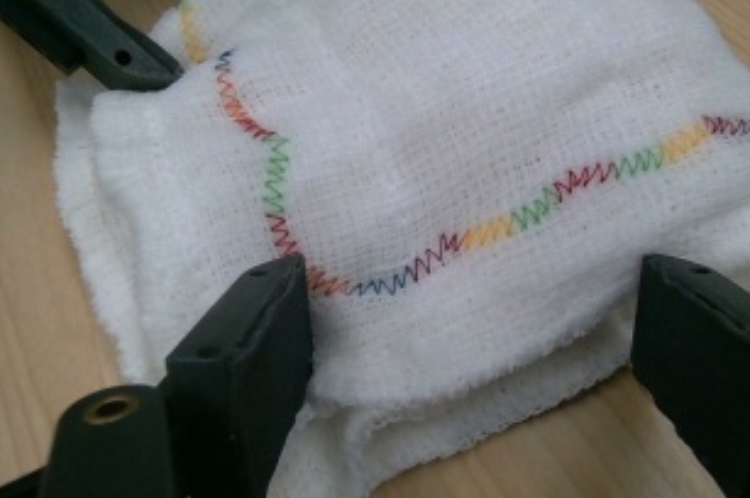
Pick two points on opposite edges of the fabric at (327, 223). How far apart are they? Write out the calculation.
Physical span: about 12.7 cm
Edges: (118, 343), (701, 10)
Apparent span = sqrt((701 - 118)^2 + (343 - 10)^2) = 671 px
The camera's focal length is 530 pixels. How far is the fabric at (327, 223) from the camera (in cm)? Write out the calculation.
Depth = focal length * physical span / apparent span = 530 * 12.7 / 671 = 10.0 cm
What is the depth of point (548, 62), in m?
0.11
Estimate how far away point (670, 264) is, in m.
0.08
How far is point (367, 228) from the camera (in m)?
0.09
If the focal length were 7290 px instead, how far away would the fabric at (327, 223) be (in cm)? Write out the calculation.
Depth = focal length * physical span / apparent span = 7290 * 12.7 / 671 = 138.0 cm
